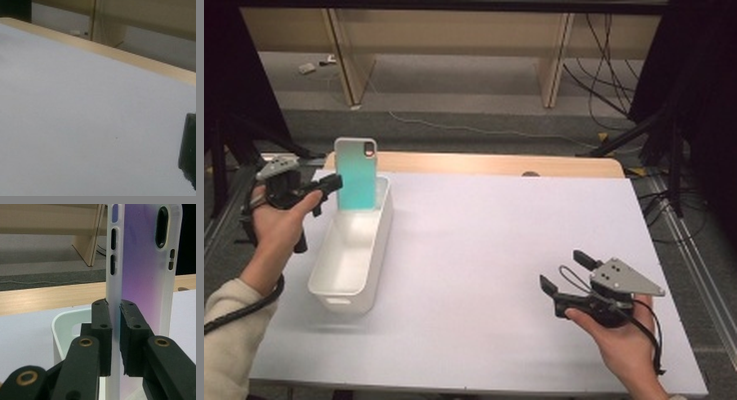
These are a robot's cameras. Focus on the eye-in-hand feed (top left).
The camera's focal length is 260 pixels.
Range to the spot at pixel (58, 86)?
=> The depth is 38 centimeters.
